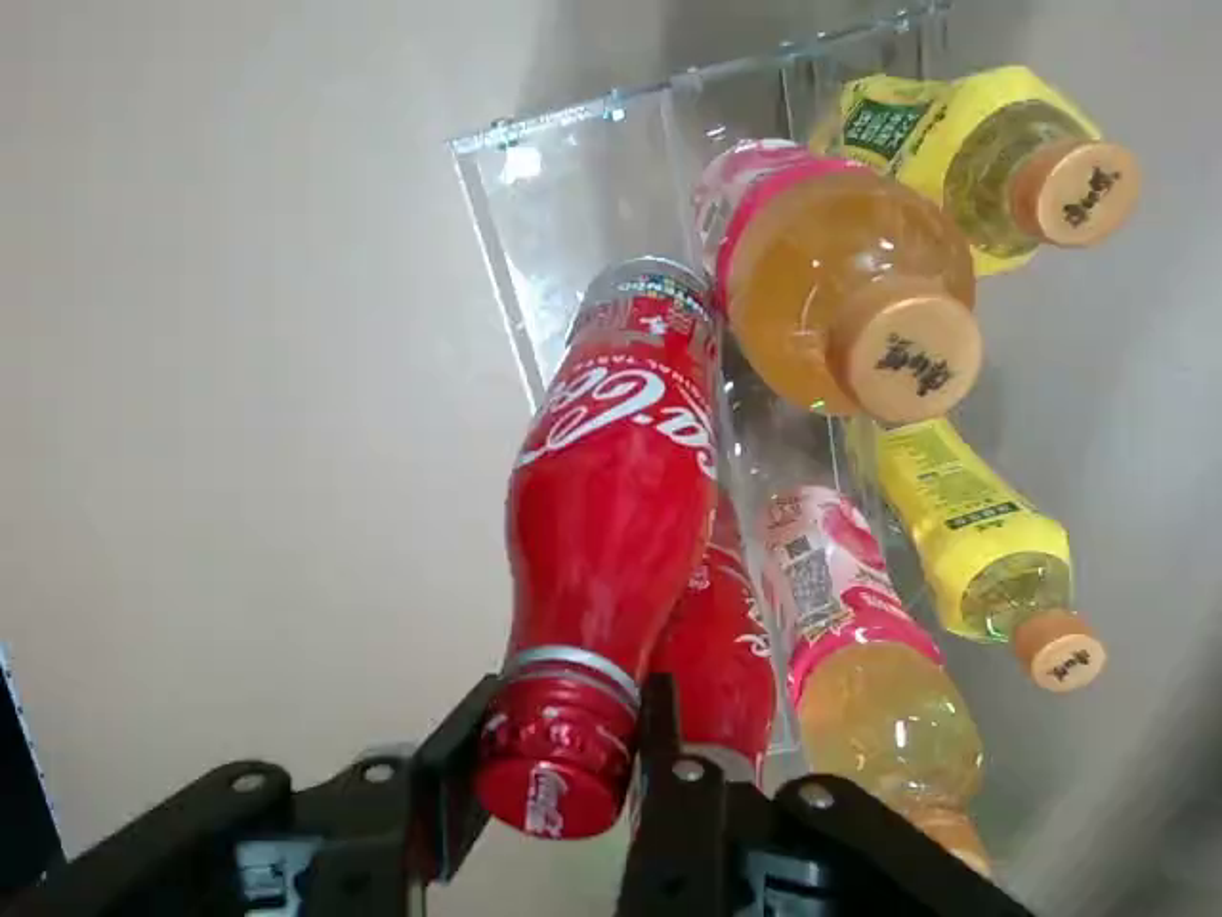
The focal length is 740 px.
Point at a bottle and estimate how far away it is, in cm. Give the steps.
Position in the image: (613, 482)
Endpoints: (507, 518), (687, 576)
Span in the image = √((687 - 507)² + (576 - 518)²) = 189 px
Real span ≈ 4.2 cm
Distance = focal length · real span / span in the image = 740 · 4.2 / 189 = 16.4 cm
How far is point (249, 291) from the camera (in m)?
0.45
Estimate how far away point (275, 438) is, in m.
0.50
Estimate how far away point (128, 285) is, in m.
0.45
